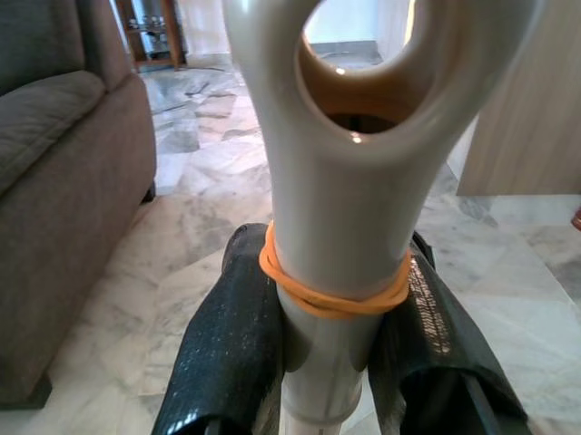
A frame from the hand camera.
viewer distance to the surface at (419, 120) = 0.055 meters.
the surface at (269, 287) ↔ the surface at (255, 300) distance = 0.004 meters.
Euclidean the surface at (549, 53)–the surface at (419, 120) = 1.222 meters.
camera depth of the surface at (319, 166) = 0.056 meters.
